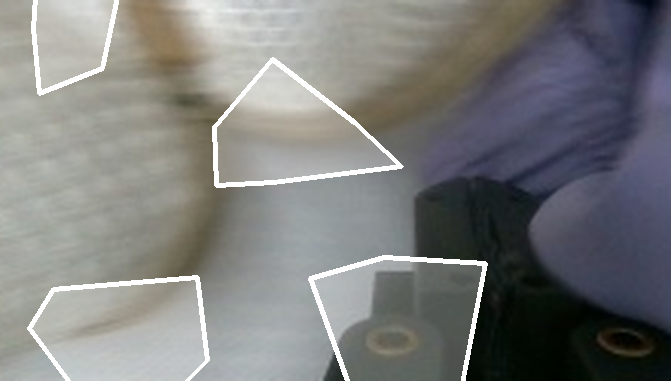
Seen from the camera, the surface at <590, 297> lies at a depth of 3.0 inches.
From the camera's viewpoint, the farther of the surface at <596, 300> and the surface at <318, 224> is the surface at <318, 224>.
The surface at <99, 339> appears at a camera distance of 4.2 inches.
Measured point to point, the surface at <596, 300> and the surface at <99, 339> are 3.0 inches apart.
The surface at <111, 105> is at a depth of 4.2 inches.
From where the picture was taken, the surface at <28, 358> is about 4.2 inches away.
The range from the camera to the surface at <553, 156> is 4.0 inches.
